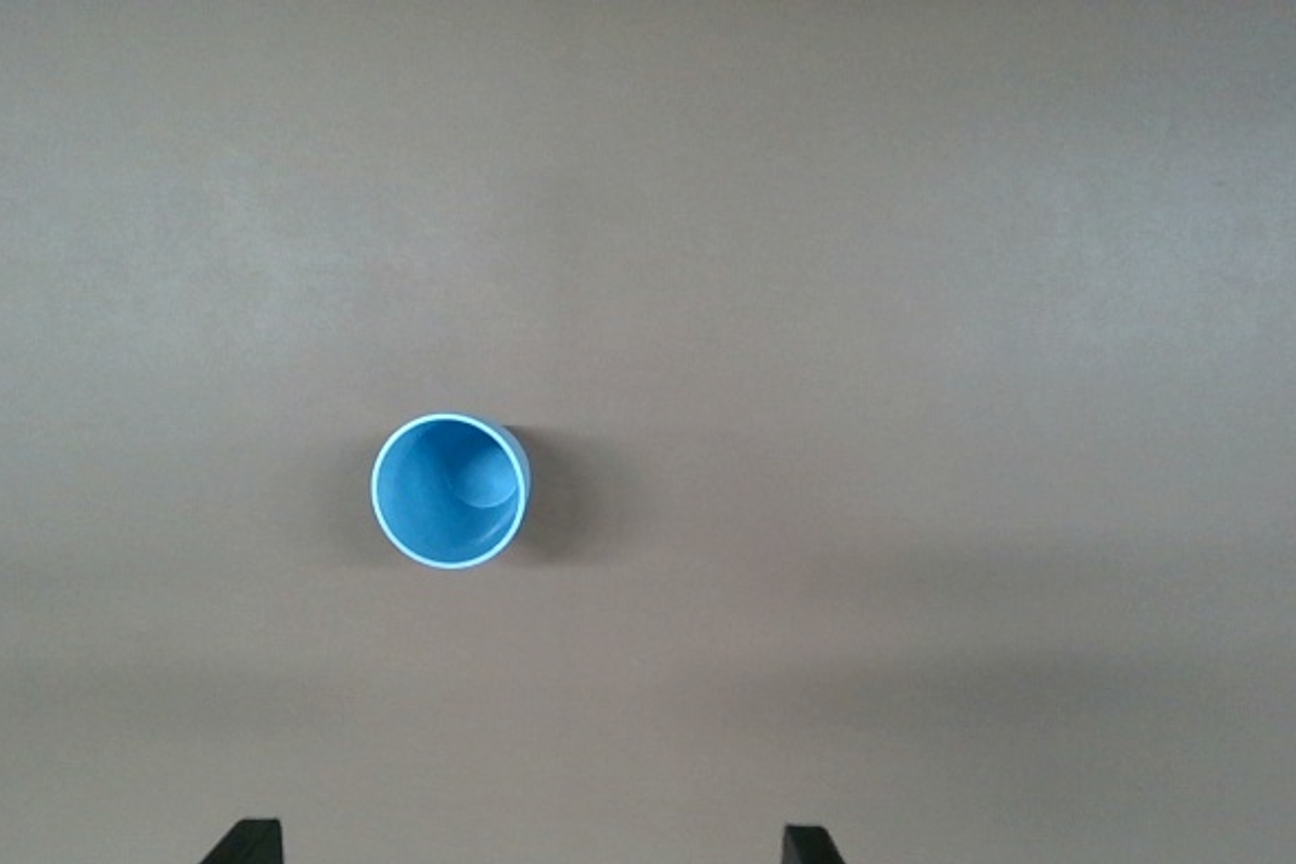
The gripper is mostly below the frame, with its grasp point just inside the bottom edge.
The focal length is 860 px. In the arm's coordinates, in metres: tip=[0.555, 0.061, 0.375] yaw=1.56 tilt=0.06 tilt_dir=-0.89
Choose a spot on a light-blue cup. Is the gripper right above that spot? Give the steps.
Light-blue cup: pixel (450, 479)
Spot straight below the gripper: (603, 533)
Offset right in the image: about -0.094 m
Offset up in the image: about 0.035 m
Image right, in the arm's axes = (cos(yaw), sin(yaw)) = (cos(1.56), sin(1.56)) = (0.011, 1.000)
Image up, in the arm's axes = (-sin(yaw), cos(yaw)) = (-1.000, 0.011)
Move = offset right * image right + offset up * image up = -0.094 * (0.011, 1.000) + 0.035 * (-1.000, 0.011) = (-0.036, -0.094) m
New position = tip + move = (0.555, 0.061) + (-0.036, -0.094) = (0.519, -0.033) m
Length of the move = sqrt((-0.036)^2 + (-0.094)^2) = 0.101 m
Lined up (within 0.02 m)? 0.101 >= 0.02, so no
